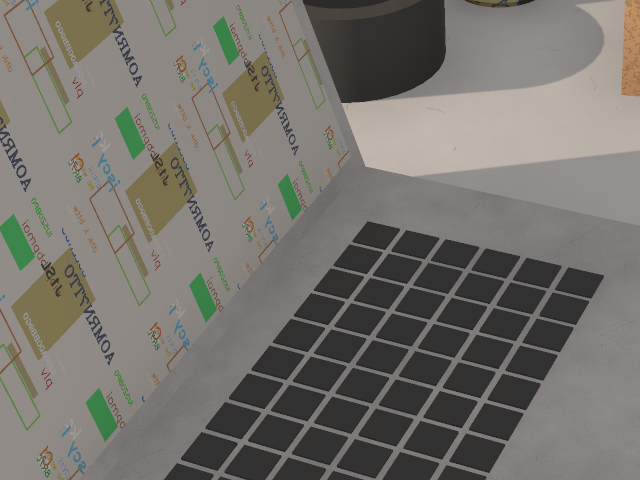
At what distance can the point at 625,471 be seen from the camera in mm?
647

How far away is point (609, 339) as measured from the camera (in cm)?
70.9

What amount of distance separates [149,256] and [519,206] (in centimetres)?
18.8

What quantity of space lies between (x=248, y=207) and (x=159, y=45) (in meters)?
0.085

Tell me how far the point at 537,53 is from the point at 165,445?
1.156ft

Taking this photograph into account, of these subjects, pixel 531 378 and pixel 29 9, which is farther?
pixel 531 378

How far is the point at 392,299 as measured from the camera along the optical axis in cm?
73.9

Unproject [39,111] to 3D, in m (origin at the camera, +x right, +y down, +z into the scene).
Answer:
(-0.103, -0.047, 0.641)

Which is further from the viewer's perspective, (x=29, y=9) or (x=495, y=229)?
(x=495, y=229)

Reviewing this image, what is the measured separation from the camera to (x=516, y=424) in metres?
0.670

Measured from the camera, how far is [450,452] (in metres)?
0.661

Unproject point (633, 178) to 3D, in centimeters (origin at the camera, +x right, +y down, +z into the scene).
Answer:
(14.8, -2.9, 82.3)

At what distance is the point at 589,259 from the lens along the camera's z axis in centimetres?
75.4

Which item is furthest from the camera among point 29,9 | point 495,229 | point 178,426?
point 495,229

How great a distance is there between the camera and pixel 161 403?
693mm

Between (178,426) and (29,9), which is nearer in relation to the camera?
(29,9)

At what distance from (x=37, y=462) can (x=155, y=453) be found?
0.183ft

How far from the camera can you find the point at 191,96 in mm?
717

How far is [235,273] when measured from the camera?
2.417 ft

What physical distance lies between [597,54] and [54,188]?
0.374 meters

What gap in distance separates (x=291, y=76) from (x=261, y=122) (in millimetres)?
33

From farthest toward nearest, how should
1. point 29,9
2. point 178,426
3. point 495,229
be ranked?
point 495,229
point 178,426
point 29,9

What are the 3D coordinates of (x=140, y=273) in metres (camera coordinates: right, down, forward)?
(-0.070, 0.013, 0.685)
